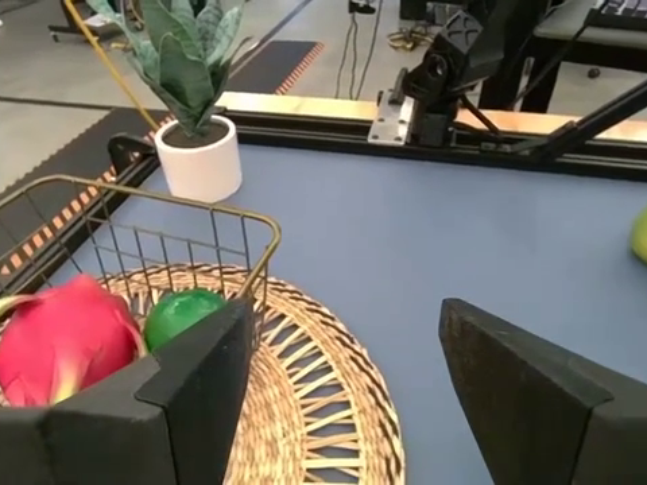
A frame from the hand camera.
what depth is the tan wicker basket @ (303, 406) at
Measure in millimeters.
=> 317 millimeters
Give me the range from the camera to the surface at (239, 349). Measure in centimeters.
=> 9 centimeters
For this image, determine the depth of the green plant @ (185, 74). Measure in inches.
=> 17 inches
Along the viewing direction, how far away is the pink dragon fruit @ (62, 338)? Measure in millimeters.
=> 263 millimeters
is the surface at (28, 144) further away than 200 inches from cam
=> no
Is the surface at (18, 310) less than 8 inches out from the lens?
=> no
